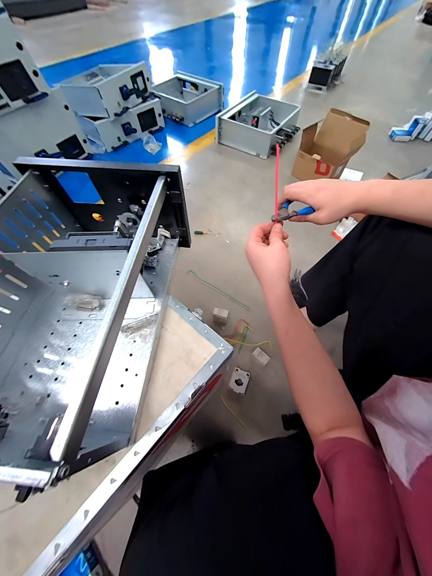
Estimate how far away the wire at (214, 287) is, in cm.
97.0
